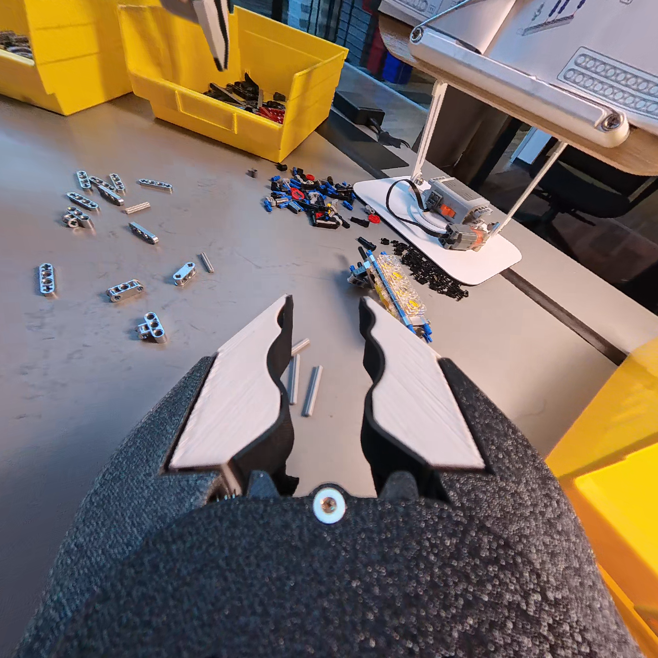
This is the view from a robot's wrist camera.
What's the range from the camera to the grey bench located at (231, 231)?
about 28.3 centimeters

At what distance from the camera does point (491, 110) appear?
about 199.9 centimeters

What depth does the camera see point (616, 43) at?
about 20.5 centimeters

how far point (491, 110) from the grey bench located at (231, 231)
about 260.3 centimeters

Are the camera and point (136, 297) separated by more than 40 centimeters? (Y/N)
N

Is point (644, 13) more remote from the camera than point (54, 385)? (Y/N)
Y

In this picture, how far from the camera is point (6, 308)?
about 18.4 centimeters

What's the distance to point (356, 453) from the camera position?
about 18.1 centimeters

